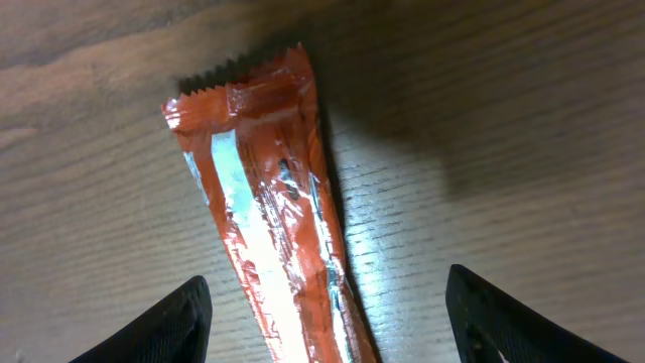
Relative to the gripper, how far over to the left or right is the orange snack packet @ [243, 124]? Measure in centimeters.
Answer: 2.4 to the left
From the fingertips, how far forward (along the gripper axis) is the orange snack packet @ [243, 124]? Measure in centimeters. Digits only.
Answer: 2.9
